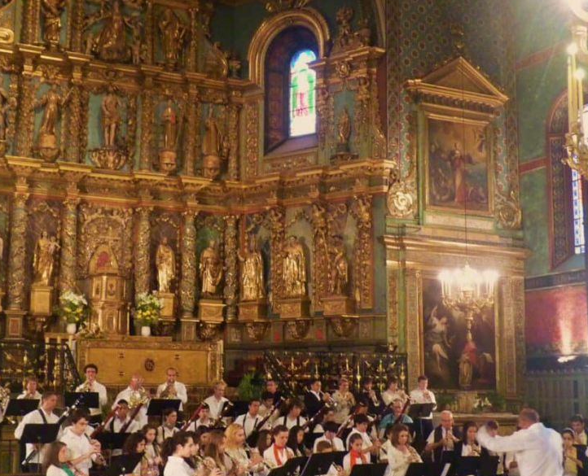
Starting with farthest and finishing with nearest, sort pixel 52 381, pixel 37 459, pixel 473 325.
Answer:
pixel 473 325 > pixel 52 381 > pixel 37 459

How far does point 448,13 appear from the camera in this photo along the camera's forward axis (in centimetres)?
2170

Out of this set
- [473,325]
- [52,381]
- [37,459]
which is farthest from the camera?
[473,325]

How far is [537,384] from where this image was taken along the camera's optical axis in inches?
819

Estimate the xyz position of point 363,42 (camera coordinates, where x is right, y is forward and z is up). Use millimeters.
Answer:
(1543, 20885, 4335)

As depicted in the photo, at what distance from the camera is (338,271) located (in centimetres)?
2047

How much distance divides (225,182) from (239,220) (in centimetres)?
98

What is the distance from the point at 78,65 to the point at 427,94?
8043 millimetres

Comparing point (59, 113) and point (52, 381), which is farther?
point (59, 113)

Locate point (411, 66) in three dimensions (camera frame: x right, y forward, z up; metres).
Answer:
(2.64, 21.08, 3.86)

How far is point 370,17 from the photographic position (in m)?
20.9

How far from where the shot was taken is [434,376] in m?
20.1

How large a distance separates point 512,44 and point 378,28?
3756 mm

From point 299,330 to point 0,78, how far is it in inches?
344

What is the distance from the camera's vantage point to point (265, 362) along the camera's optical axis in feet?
66.3

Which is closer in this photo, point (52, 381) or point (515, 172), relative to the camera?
point (52, 381)

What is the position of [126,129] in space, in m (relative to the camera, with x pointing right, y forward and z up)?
(-3.96, 22.73, 2.57)

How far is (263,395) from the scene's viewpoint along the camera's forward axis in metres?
15.0

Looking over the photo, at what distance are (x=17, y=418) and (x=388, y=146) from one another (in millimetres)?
9782

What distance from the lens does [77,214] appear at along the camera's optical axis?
2191cm

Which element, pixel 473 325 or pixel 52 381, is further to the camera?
pixel 473 325

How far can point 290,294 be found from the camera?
21165mm

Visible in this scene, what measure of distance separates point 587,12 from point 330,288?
1133 centimetres
